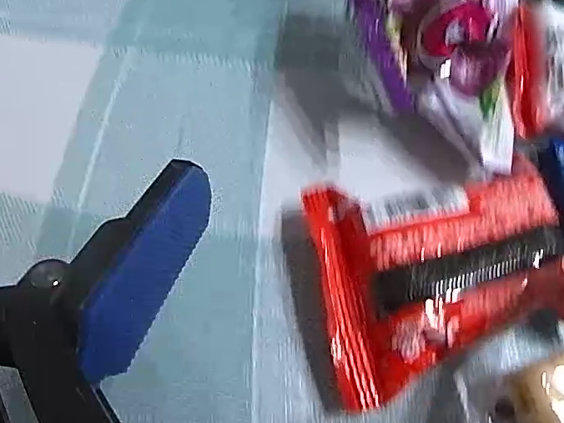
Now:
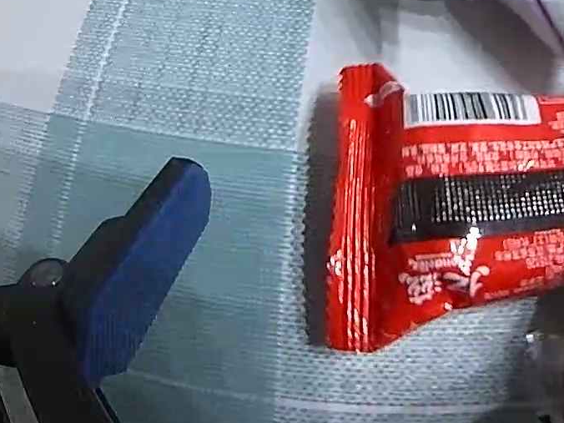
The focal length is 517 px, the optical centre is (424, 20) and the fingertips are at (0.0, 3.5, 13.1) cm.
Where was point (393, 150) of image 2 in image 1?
[361, 251]
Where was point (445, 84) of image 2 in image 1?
[386, 185]
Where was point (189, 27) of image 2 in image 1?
[164, 141]
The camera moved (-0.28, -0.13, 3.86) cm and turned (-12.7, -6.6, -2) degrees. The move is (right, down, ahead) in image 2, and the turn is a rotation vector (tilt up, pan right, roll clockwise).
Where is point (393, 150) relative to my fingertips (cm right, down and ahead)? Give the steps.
Match in image 1: (361, 251)
Lens distortion: too large to triangulate
Estimated depth ≈ 11.1 cm
Right of the camera = (x - centre x) * depth / focal length = (393 - 424) * 11.1 / 517 = -0.7 cm
Down from the camera = (y - centre y) * depth / focal length = (150 - 20) * 11.1 / 517 = 2.8 cm
From the fingertips = (right, down, depth) - fingertips = (-0.7, 2.8, 11.1) - (0.0, 3.5, 13.1) = (-0.7, -0.7, -2.0) cm
If I closed now, would that point be between the fingertips? maybe
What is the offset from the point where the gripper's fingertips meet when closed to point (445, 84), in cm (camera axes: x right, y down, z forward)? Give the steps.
Match in image 1: (386, 185)
Lens distortion: too large to triangulate
Estimated depth ≈ 16.0 cm
Right of the camera = (x - centre x) * depth / focal length = (445 - 424) * 16.0 / 517 = 0.6 cm
Down from the camera = (y - centre y) * depth / focal length = (84 - 20) * 16.0 / 517 = 2.0 cm
From the fingertips = (right, down, depth) - fingertips = (0.6, 2.0, 16.0) - (0.0, 3.5, 13.1) = (0.6, -1.5, 2.9) cm
If I closed now, would that point be between the fingertips? no
